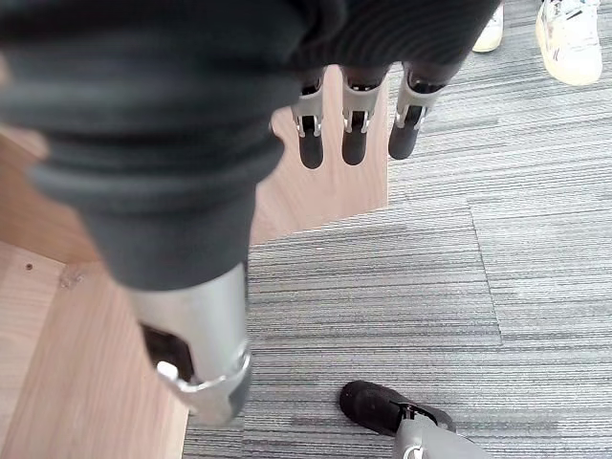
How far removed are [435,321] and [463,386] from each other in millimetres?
104

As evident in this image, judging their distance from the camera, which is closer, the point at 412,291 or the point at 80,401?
the point at 80,401

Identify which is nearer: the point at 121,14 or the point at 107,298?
the point at 121,14

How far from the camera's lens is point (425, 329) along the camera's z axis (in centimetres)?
52.4

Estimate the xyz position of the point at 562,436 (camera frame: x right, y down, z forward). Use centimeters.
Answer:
(39.6, 28.1, 43.7)

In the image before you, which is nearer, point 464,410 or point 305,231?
point 464,410

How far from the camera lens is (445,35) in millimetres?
70

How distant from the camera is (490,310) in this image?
0.517m

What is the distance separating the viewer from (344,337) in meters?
0.542

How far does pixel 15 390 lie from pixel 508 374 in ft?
2.448

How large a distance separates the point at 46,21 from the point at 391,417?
529 millimetres

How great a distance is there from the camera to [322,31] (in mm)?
60

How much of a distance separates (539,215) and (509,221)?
54 millimetres

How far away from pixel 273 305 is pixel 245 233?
537 millimetres

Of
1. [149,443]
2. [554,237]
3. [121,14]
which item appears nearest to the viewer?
[121,14]

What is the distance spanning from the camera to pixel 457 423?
1.532ft

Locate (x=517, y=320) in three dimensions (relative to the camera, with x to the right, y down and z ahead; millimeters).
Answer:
(374, 126, 504)

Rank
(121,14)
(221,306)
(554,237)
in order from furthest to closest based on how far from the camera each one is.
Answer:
(554,237) > (221,306) > (121,14)

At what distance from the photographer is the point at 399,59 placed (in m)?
0.076

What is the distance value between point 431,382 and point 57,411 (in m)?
0.561

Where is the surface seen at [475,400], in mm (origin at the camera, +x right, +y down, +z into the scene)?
(287, 242, 474)

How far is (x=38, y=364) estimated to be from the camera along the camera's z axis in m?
0.457

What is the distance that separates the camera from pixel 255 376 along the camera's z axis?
1.786 ft
